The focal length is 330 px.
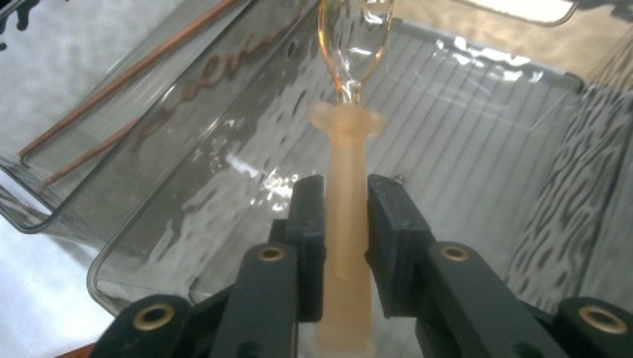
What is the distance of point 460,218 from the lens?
0.628 ft

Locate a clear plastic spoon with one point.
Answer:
(344, 224)

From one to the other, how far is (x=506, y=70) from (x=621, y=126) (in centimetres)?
11.4

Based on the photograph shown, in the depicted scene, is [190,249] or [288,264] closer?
[288,264]

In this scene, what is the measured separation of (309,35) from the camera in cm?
18.3

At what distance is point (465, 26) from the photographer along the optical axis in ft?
0.76

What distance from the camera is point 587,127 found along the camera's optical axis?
6.66 inches

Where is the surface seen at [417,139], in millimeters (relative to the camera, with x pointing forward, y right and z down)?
(215, 67, -26)

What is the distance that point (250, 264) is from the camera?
0.07 m

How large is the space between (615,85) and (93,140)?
1.095 feet

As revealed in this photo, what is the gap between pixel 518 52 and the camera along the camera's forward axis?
227mm

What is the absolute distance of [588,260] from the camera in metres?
0.10

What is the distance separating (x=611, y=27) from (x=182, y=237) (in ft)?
0.88

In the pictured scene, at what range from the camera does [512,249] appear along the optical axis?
0.592ft

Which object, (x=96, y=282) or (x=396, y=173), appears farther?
(x=396, y=173)

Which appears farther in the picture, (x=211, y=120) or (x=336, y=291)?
(x=211, y=120)

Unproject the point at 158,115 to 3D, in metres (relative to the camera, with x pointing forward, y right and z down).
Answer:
(0.159, -0.077, -0.031)

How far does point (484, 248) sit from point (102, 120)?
0.29 meters
